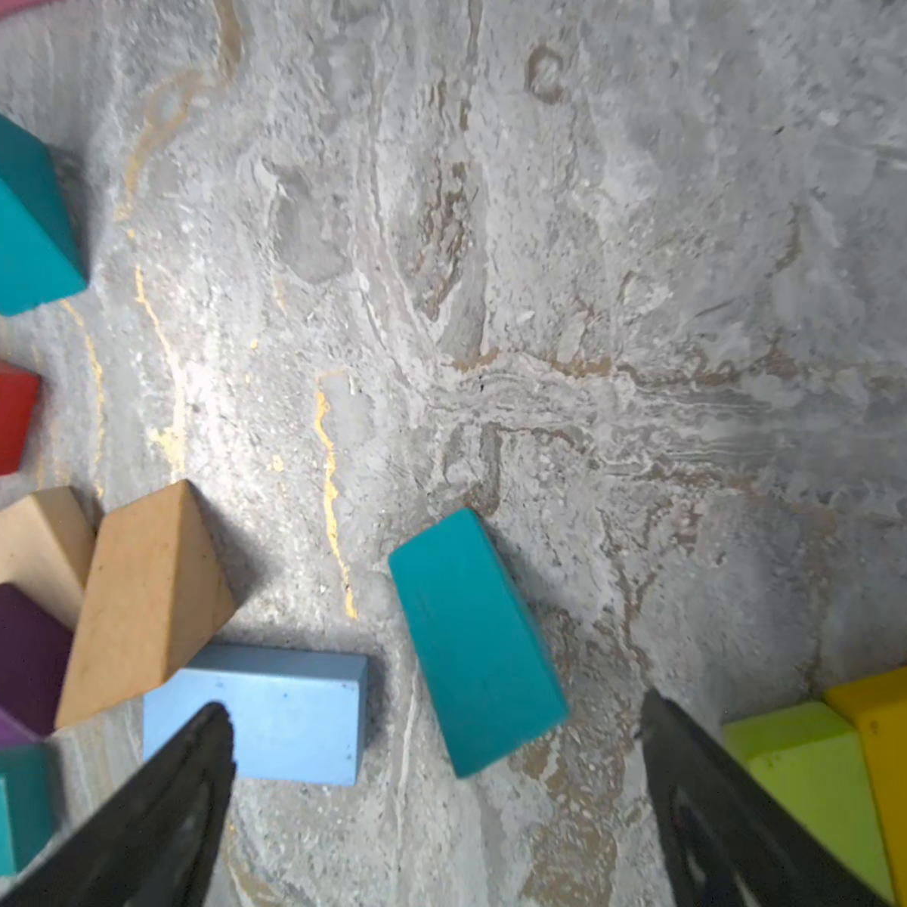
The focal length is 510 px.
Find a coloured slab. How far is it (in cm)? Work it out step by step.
Position in the image: (294, 697)
Endpoints: (143, 704), (363, 721)
Size in pixels = √((363 − 143)² + (721 − 704)²) = 221 px
Real size ≈ 6.0 cm
Distance = focal length × real size / size in pixels = 510 × 6.0 / 221 = 13.8 cm
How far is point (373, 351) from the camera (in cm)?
14.5
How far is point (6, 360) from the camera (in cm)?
14.7
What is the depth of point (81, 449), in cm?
14.7
